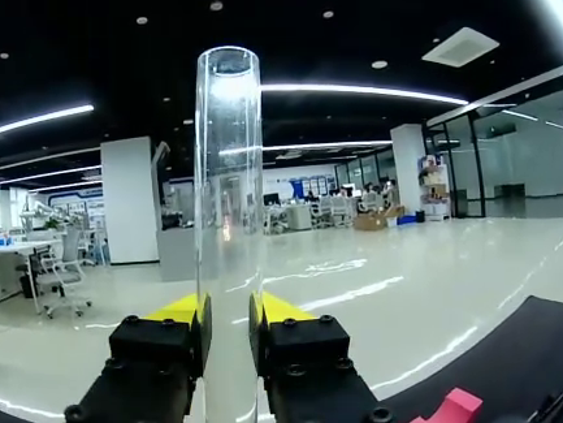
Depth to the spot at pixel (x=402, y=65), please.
3.31m
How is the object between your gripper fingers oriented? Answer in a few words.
Upright, standing vertically
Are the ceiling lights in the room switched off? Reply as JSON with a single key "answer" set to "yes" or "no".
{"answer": "no"}
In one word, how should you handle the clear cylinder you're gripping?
Gently
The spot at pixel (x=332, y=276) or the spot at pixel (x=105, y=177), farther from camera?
The spot at pixel (x=105, y=177)
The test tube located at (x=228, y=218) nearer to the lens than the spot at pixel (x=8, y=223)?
Yes
